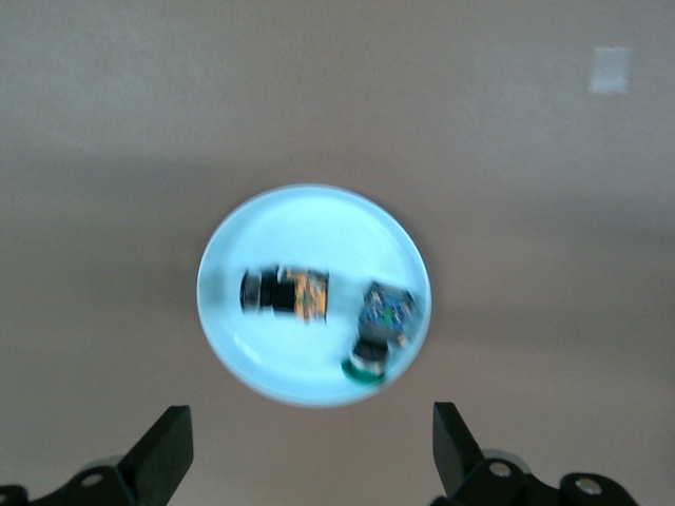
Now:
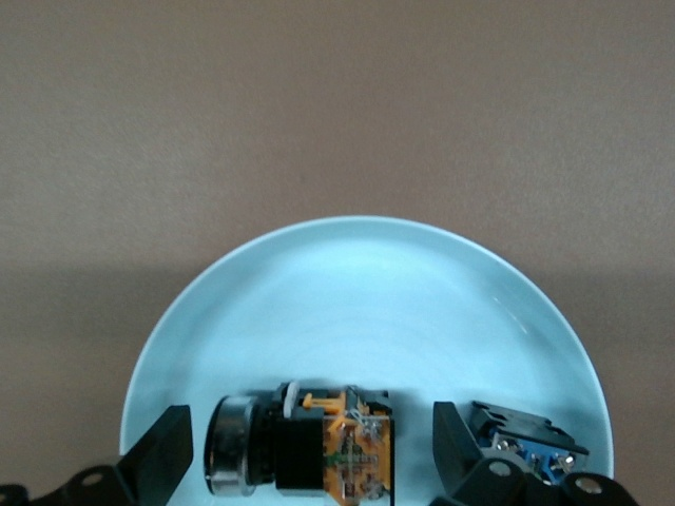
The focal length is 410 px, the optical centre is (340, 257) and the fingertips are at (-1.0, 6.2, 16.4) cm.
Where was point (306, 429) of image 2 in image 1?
[287, 286]
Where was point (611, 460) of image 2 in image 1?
[427, 308]
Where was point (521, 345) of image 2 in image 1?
[396, 253]
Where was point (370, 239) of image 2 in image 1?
[323, 197]
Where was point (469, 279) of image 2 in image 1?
[372, 221]
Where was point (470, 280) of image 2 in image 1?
[373, 221]
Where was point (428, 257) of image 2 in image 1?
[352, 208]
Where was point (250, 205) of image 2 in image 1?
[261, 172]
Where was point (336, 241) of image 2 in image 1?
[305, 197]
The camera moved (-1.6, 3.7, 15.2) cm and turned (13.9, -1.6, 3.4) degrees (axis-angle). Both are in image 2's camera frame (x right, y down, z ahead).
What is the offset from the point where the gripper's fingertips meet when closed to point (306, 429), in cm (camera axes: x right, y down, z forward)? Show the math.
Match in image 1: (287, 286)
Lens distortion: small
Without the rotation = (287, 286) rotated by (-13.9, 1.6, -3.4) degrees = (301, 392)
Shift in y = 392 - 429 = -37 px
Pixels from centre = 392 - 257 = 135 px
Depth = (focal length * move down - pixels from centre * move ahead) / shift = (410 * 3.7 - 135 * 15.2) / (-37) = (1517 - 2052) / (-37) = -535 / (-37) = 14.5 cm
Right of the camera = (x - centre x) * depth / focal length = (306 - 340) * 14.5 / 410 = -1.2 cm
Down from the camera = (y - centre y) * depth / focal length = (429 - 257) * 14.5 / 410 = 6.1 cm
Offset = (right, down, depth) - fingertips = (-1.2, 6.1, 14.5) - (-1.0, 6.2, 16.4) = (-0.2, -0.1, -1.9) cm
Is that point where the fingertips would close? yes
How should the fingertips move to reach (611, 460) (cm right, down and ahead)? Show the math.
Match in image 1: (427, 308)
Lens distortion: small
Without the rotation = (427, 308) rotated by (-13.9, 1.6, -3.4) degrees = (451, 409)
Shift in x = 451 - 611 = -160 px
Pixels from centre = 451 - 340 = 111 px
Depth = (focal length * move right - pixels from centre * move ahead) / shift = (410 * (-1.6) - 111 * 15.2) / (-160) = (-656 - 1687.2) / (-160) = -2343.2 / (-160) = 14.6 cm
Right of the camera = (x - centre x) * depth / focal length = (611 - 340) * 14.6 / 410 = 9.7 cm
Down from the camera = (y - centre y) * depth / focal length = (460 - 257) * 14.6 / 410 = 7.2 cm
Offset = (right, down, depth) - fingertips = (9.7, 7.2, 14.6) - (-1.0, 6.2, 16.4) = (10.7, 1.0, -1.8) cm
Is that point where the fingertips would close? no
